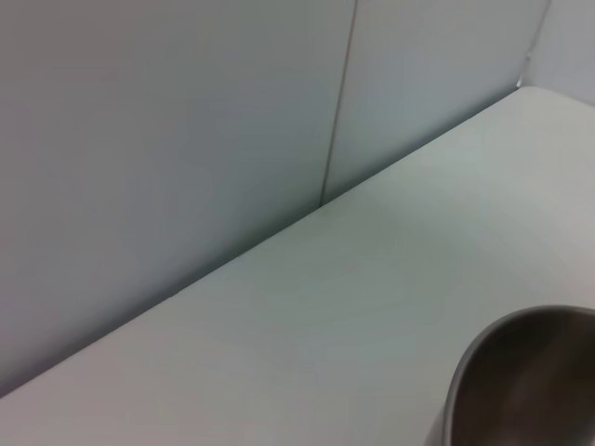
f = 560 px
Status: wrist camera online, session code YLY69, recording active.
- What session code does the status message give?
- YLY69
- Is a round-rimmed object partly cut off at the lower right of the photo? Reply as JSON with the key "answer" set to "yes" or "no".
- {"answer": "yes"}
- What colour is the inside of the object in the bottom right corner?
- Dark brown
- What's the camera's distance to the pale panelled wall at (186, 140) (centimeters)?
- 32.8 cm
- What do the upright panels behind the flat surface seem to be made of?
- Smooth painted or laminated board
